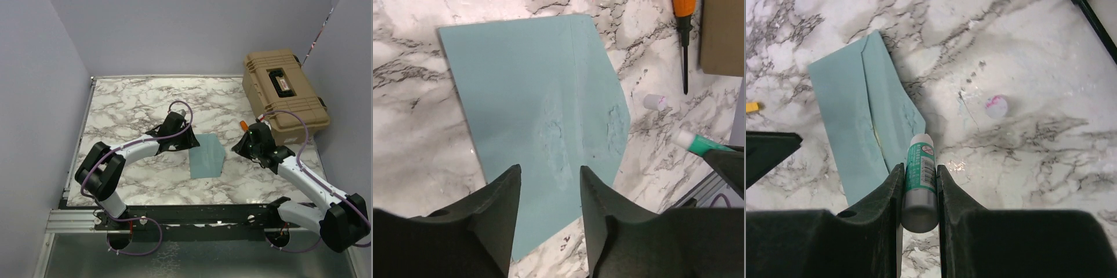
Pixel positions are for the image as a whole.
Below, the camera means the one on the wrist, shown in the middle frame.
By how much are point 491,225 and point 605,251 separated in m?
0.043

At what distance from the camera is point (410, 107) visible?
147 mm

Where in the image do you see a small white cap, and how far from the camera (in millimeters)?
(655, 101), 290 millimeters

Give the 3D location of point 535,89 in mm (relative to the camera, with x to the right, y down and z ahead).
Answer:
(-22, -46, 198)

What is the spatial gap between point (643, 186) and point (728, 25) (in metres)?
0.255

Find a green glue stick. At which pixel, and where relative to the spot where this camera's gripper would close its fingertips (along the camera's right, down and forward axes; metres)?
(695,140), offset (0.139, -0.020, 0.073)

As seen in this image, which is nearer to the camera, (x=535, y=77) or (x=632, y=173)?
(x=535, y=77)

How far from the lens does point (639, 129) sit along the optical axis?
1.029ft

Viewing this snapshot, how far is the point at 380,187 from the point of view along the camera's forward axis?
0.149 m

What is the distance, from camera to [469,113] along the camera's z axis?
0.170 metres

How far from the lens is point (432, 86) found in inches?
5.99

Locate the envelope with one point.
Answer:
[518,104]

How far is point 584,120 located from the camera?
24.3 centimetres

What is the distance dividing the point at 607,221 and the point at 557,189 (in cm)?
18.3

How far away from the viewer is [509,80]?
18.1 centimetres

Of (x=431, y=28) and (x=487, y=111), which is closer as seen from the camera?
(x=431, y=28)

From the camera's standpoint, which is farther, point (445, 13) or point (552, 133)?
point (552, 133)

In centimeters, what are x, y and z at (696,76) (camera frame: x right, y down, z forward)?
(22.7, -10.9, 37.4)

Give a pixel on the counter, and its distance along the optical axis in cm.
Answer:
(407, 145), 15.2 cm

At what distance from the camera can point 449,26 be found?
0.148m

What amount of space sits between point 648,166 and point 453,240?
1.125ft

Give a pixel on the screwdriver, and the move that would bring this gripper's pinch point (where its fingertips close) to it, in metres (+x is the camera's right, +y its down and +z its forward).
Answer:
(684, 40), offset (0.176, -0.157, 0.158)
